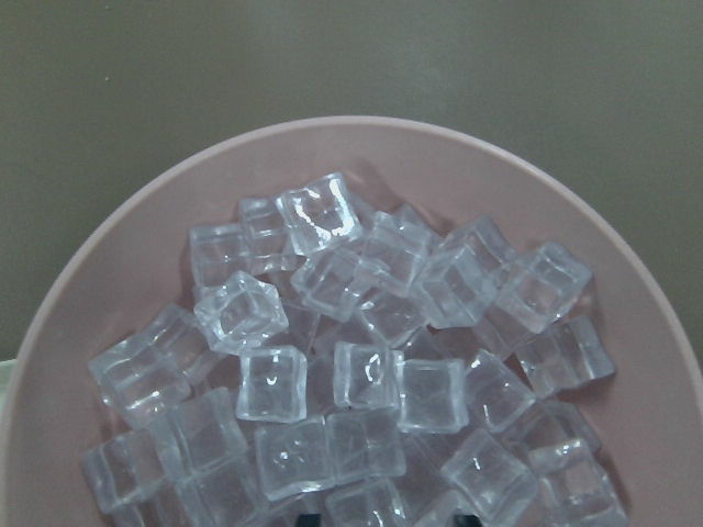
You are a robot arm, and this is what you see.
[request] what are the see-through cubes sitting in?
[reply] They're in a round pink dish.
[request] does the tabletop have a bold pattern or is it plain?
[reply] It's plain, with only a few tiny light specks on it.
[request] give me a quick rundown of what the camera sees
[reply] A round pink dish holds a pile of clear, ice-like cubes. It sits on a plain grey-brown surface, and a bit of a pale object shows at the left edge. Small dark tips poke in at the bottom of the frame.
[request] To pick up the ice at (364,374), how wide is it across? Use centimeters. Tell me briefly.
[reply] Just about 2.1 cm.
